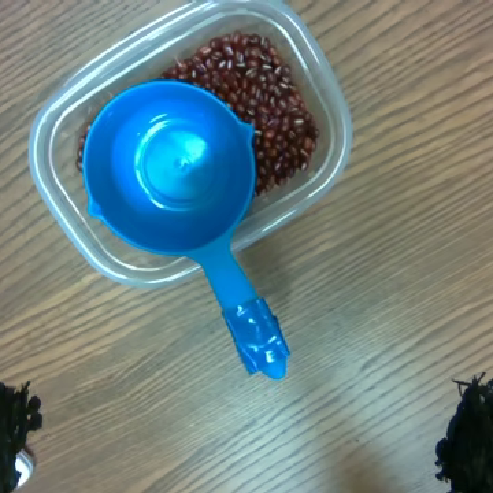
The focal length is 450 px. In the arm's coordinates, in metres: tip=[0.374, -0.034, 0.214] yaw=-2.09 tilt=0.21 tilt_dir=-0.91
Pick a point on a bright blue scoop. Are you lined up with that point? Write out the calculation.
Bright blue scoop: pixel (169, 165)
Spot straight below the gripper: (222, 247)
Error right in the picture ≈ -0.030 m
Error up in the picture ≈ 0.040 m
Picture right, in the arm's axes = (cos(yaw), sin(yaw)) = (cos(-2.09), sin(-2.09)) = (-0.496, -0.868)
Picture up, in the arm's axes = (-sin(yaw), cos(yaw)) = (0.868, -0.496)
Move = error right × picture right + error up × picture up = -0.030 × (-0.496, -0.868) + 0.040 × (0.868, -0.496) = (0.050, 0.006) m
New position = tip + move = (0.374, -0.034) + (0.050, 0.006) = (0.424, -0.028) m
Distance to move = √(0.050² + 0.006²) = 0.050 m
Lined up (within 0.02 m)? 0.050 ≥ 0.02, so no
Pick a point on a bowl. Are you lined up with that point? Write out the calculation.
Bowl: pixel (132, 63)
Spot straight below the gripper: (222, 247)
Error right in the picture ≈ -0.043 m
Error up in the picture ≈ 0.092 m
Picture right, in the arm's axes = (cos(yaw), sin(yaw)) = (cos(-2.09), sin(-2.09)) = (-0.496, -0.868)
Picture up, in the arm's axes = (-sin(yaw), cos(yaw)) = (0.868, -0.496)
Move = error right × picture right + error up × picture up = -0.043 × (-0.496, -0.868) + 0.092 × (0.868, -0.496) = (0.101, -0.008) m
New position = tip + move = (0.374, -0.034) + (0.101, -0.008) = (0.475, -0.042) m
Distance to move = √(0.101² + (-0.008)²) = 0.101 m
Lined up (within 0.02 m)? 0.101 ≥ 0.02, so no
